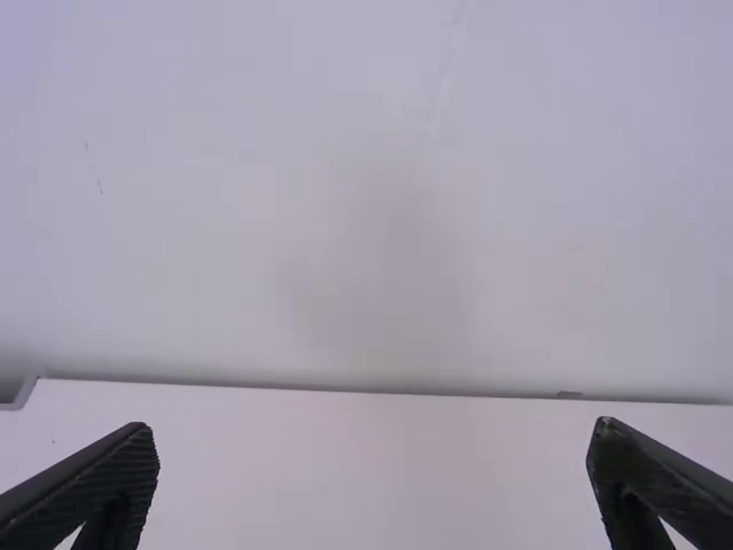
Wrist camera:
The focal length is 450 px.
farthest of the spot at [493, 183] and the spot at [387, 521] = spot at [387, 521]
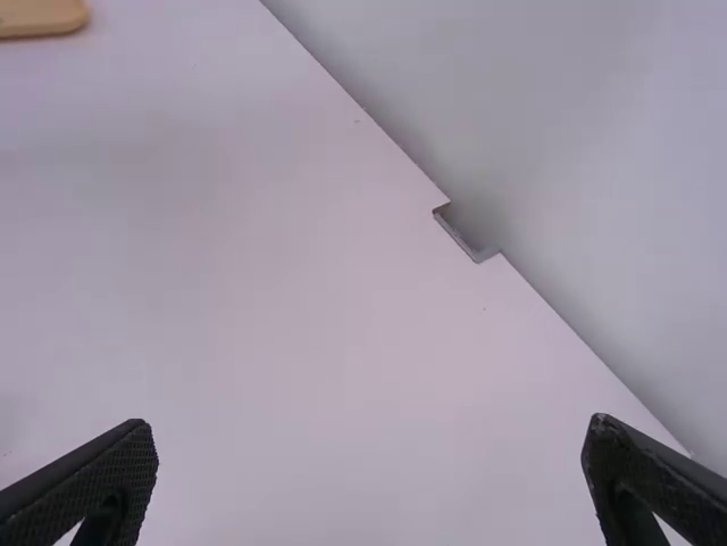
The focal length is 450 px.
farthest of the spot at [545, 143] and the spot at [688, 145] = spot at [545, 143]
